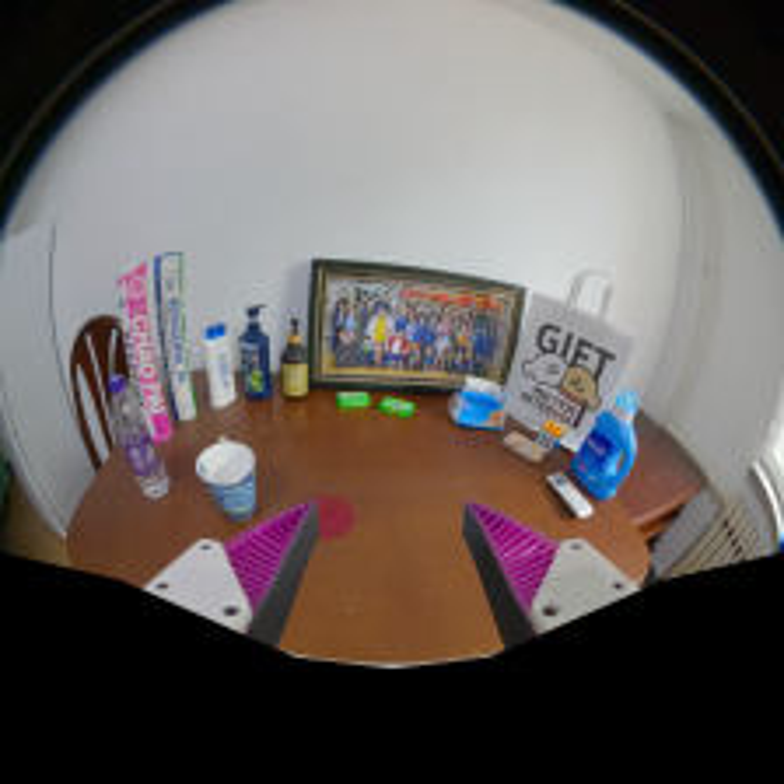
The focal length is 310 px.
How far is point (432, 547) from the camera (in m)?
0.43
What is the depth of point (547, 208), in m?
0.76
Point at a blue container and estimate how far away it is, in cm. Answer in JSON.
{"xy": [607, 460], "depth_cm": 52.8}
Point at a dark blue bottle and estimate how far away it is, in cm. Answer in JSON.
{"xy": [253, 344], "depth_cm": 65.8}
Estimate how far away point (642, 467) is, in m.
0.73
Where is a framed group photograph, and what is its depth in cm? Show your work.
Position in the image: (372, 323)
Edge pixels: (410, 389), (418, 270)
Span in pixels = √((418 − 410)² + (389 − 270)²) = 119 px
Physical span ≈ 32.9 cm
Depth = focal length × physical span ÷ span in pixels = 310 × 32.9 ÷ 119 = 85.7 cm
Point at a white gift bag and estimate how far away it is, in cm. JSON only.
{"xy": [568, 365], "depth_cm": 66.8}
